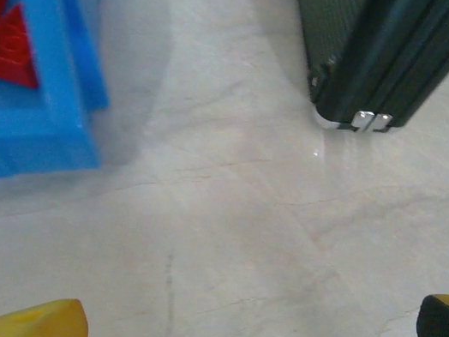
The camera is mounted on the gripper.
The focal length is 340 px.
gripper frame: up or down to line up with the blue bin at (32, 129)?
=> up
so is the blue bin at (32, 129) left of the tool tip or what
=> yes
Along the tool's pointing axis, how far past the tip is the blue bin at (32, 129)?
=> around 7.0 centimeters
